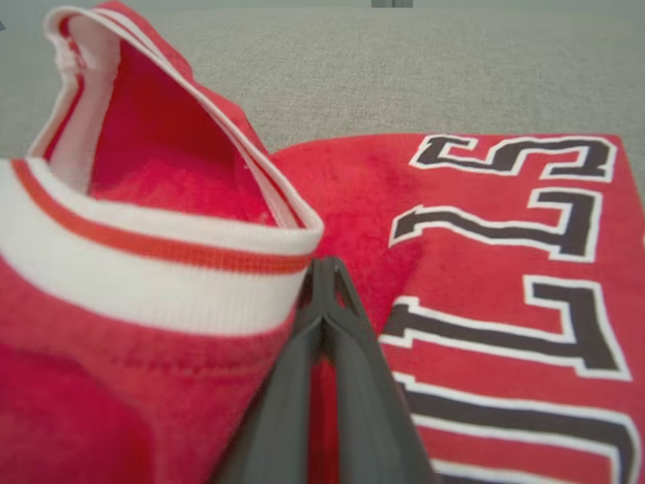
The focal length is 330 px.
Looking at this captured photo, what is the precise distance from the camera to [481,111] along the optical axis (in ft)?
0.59

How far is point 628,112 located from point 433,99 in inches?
4.02

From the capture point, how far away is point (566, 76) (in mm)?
199

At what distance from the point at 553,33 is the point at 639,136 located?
0.12 m

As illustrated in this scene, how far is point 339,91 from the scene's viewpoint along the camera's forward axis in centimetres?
20.1

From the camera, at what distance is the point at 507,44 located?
0.23 m

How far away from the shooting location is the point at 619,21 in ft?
0.82

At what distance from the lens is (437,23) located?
0.26 metres

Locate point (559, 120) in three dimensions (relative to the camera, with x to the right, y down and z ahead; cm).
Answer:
(12.3, -6.3, 17.3)

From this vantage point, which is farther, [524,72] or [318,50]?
[318,50]

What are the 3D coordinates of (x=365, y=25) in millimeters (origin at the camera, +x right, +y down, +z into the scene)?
(35, -175, 265)

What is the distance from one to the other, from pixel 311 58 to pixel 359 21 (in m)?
0.08

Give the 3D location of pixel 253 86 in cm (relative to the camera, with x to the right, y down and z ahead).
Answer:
(-4.5, -10.1, 21.3)

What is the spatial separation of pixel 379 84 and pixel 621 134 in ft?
0.42

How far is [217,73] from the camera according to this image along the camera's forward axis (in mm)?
229

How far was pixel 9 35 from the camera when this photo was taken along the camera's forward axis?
0.37 metres

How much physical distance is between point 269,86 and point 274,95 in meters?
0.01

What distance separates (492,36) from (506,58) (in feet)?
0.12

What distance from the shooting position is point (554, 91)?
0.620 feet
